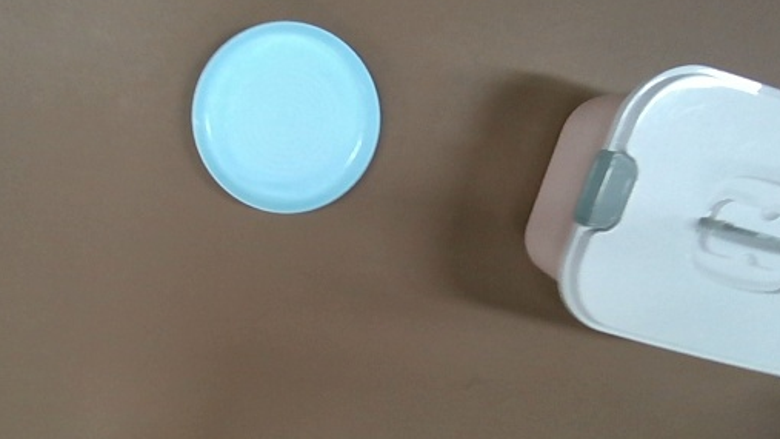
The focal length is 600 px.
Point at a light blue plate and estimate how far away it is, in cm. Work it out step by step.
Position in the image: (286, 114)
Endpoints: (286, 22), (286, 211)
Apparent size = 211 - 22 = 189 px
Real size ≈ 18.5 cm
Depth = focal length × real size / apparent size = 600 × 18.5 / 189 = 58.7 cm
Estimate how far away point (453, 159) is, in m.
0.64
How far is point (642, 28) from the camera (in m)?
0.62
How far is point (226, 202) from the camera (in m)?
0.63
